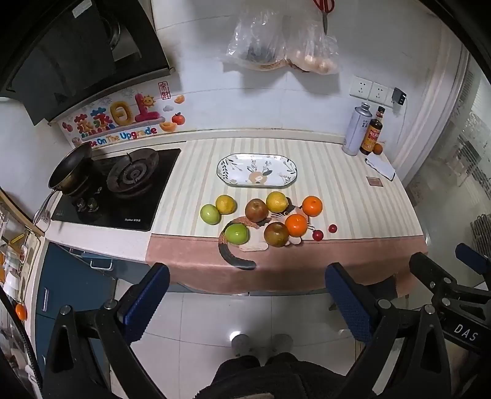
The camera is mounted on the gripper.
Q1. how long is the empty oval floral plate actually, not in the image
Reply in plain English.
A1. I make the empty oval floral plate about 0.286 m.

Q2. I want to know how far the gas hob is from the camera. Reply in plain English.
A2. About 0.638 m.

